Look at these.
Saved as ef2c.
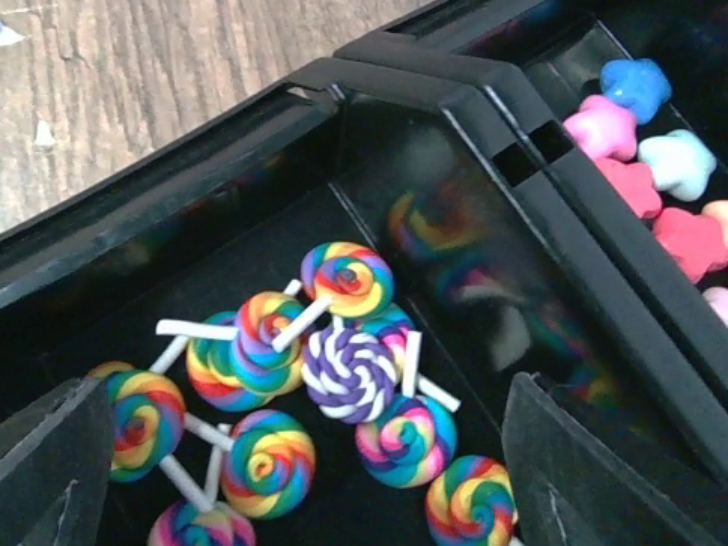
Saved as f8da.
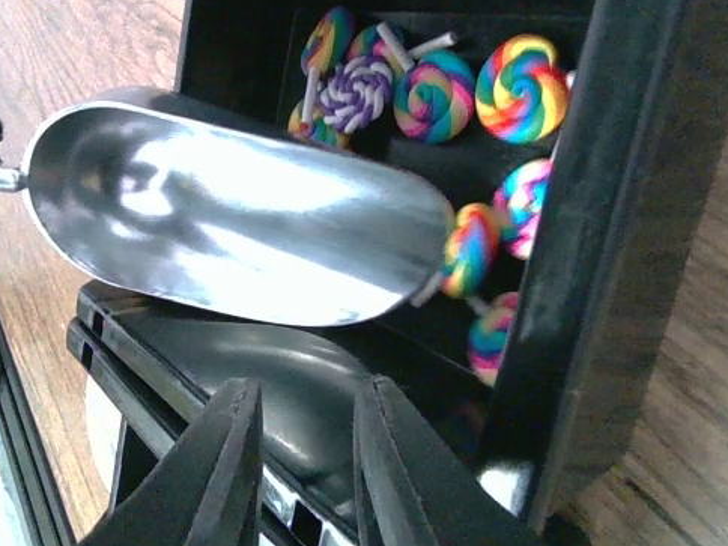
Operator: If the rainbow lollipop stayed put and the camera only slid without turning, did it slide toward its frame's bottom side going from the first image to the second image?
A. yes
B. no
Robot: A
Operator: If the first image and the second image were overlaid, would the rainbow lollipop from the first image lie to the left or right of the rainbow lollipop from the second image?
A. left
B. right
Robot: A
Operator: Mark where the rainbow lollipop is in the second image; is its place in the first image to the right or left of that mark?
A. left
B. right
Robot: A
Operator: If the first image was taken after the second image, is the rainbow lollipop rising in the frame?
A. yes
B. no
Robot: B
